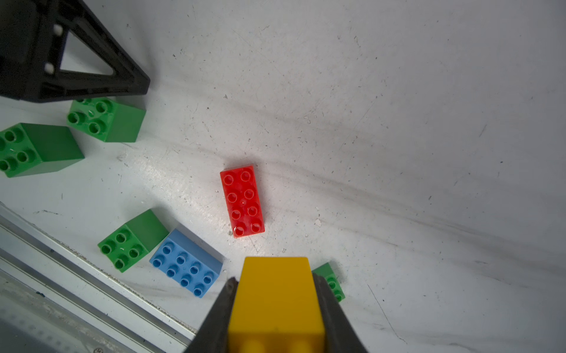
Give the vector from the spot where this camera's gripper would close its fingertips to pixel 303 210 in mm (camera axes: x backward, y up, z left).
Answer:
(-122, 16, -30)

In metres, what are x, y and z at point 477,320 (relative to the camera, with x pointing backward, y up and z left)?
(-0.254, -0.171, -0.258)

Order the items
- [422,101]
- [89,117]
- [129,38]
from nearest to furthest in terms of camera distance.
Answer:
[89,117] → [129,38] → [422,101]

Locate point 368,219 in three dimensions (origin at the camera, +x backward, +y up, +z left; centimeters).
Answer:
(-22.3, -4.5, -10.4)

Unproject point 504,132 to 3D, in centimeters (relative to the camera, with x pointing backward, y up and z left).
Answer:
(-21.9, 4.6, -25.3)

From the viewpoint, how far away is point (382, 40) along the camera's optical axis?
0.20 metres

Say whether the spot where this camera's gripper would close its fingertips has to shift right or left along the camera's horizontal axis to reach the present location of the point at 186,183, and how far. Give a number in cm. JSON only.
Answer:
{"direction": "left", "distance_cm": 9.3}

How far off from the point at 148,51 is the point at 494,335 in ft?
1.68

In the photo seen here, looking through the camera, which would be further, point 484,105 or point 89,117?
point 484,105

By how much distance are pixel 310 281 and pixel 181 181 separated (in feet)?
0.55

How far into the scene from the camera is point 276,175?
210mm

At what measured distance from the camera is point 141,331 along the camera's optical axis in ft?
0.74

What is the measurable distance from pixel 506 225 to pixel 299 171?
0.26m

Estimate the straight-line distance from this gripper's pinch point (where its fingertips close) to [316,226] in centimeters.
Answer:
13.3

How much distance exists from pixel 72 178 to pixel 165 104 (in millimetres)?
116

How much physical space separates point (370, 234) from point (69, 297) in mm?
338

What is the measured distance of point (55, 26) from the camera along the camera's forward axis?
0.368ft

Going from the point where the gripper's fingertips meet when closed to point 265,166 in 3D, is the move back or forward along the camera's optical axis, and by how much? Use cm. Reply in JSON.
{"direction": "forward", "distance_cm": 11.2}

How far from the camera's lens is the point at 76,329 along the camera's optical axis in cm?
21.8

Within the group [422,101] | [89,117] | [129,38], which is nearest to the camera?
[89,117]

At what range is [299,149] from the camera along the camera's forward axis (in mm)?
207

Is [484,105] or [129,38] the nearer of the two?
[129,38]

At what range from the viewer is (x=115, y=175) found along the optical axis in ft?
0.65

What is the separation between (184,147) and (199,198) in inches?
1.98

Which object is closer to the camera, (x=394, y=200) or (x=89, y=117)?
(x=89, y=117)

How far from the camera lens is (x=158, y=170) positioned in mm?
201

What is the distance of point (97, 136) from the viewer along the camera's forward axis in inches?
6.15
